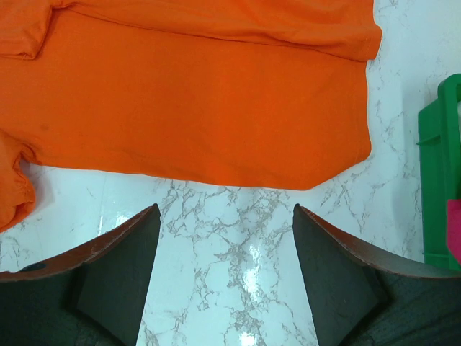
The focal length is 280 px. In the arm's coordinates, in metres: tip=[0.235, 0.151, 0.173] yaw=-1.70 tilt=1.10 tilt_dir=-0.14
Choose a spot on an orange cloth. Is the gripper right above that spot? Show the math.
Orange cloth: at (258, 106)
Spot straight below the gripper: (224, 227)
Gap right in the image ≈ 0.040 m
Gap up in the image ≈ 0.139 m
Image right, in the arm's axes = (cos(yaw), sin(yaw)) = (cos(-1.70), sin(-1.70)) = (-0.129, -0.992)
Image up, in the arm's axes = (-sin(yaw), cos(yaw)) = (0.992, -0.129)
Move = gap right × image right + gap up × image up = 0.040 × (-0.129, -0.992) + 0.139 × (0.992, -0.129) = (0.133, -0.058) m
New position = tip + move = (0.235, 0.151) + (0.133, -0.058) = (0.368, 0.093) m
Distance to move = √(0.133² + (-0.058)²) = 0.145 m
Lined up (within 0.02 m)? 0.145 ≥ 0.02, so no
